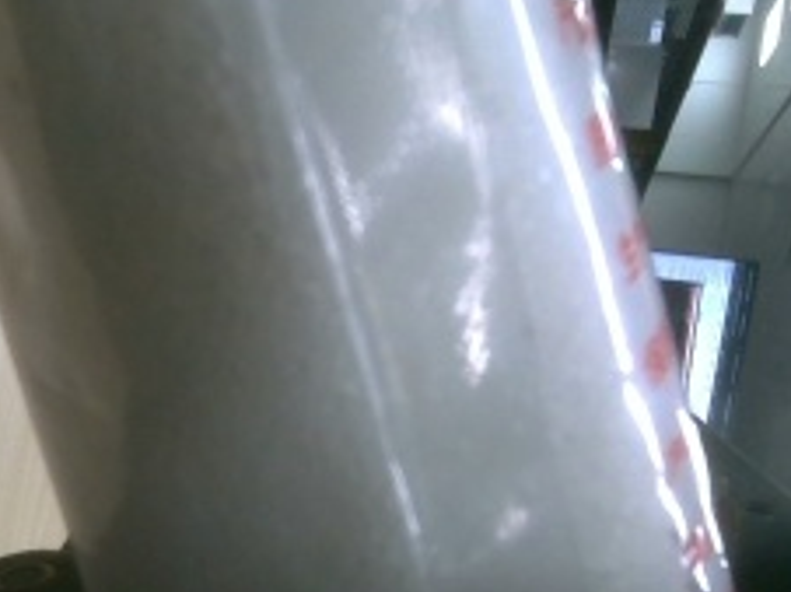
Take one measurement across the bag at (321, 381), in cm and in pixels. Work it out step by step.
Real size ≈ 5.7 cm
Edge pixels: (42, 452), (660, 296)
Apparent size = sqrt((660 - 42)^2 + (452 - 296)^2) = 637 px
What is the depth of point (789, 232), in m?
3.250
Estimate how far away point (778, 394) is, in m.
3.286
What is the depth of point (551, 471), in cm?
6.5
